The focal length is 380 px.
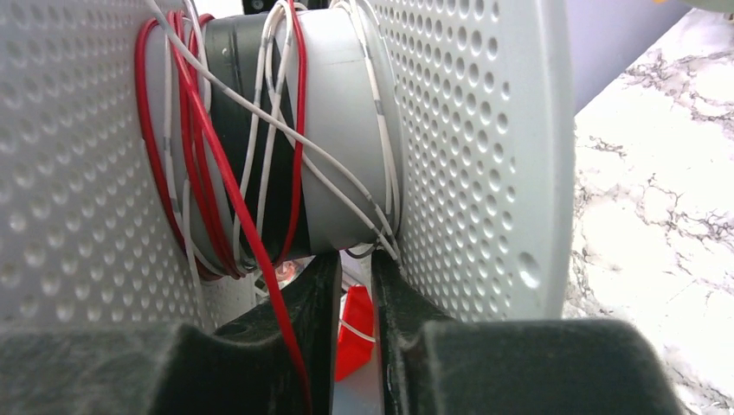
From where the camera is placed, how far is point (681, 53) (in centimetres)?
53.5

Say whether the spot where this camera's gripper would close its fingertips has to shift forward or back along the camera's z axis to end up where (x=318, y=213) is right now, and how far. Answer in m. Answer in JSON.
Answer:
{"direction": "back", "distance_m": 0.026}

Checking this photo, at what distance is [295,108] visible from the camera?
0.115 meters

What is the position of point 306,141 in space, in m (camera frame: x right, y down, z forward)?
(-0.019, -0.021, 0.113)

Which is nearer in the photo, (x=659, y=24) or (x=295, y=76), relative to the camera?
(x=295, y=76)

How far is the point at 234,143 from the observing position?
0.374ft

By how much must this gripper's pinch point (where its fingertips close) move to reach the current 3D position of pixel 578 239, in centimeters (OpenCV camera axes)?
(27.3, 1.8, 32.7)

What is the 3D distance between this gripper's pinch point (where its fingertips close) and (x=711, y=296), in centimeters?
34.4

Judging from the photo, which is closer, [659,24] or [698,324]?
[698,324]

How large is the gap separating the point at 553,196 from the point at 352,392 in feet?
2.278

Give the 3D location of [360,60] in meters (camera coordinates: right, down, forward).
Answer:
(-0.003, -0.047, 0.117)

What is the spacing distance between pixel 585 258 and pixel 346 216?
42.2 centimetres

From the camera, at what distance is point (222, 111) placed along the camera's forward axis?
11.4 centimetres

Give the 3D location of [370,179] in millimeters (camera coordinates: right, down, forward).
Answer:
(0, -10, 122)

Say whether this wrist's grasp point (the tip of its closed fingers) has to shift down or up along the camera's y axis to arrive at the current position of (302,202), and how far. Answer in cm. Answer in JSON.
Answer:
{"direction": "up", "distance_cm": 2.1}

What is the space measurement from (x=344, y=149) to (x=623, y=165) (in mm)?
508

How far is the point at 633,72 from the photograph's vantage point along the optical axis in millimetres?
599

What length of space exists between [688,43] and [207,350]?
2.415 feet

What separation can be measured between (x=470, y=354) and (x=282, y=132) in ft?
0.312

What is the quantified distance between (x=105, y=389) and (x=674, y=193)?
0.516 m

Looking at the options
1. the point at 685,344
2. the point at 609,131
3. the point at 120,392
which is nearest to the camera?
the point at 120,392

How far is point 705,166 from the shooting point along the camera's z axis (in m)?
0.395

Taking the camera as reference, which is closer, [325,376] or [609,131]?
[325,376]

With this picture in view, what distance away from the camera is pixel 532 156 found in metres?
0.062

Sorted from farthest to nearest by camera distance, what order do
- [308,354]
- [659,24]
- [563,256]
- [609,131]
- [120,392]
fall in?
[659,24] → [609,131] → [308,354] → [563,256] → [120,392]

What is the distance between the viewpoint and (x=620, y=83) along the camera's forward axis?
610mm

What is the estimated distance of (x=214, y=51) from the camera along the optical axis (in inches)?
4.39
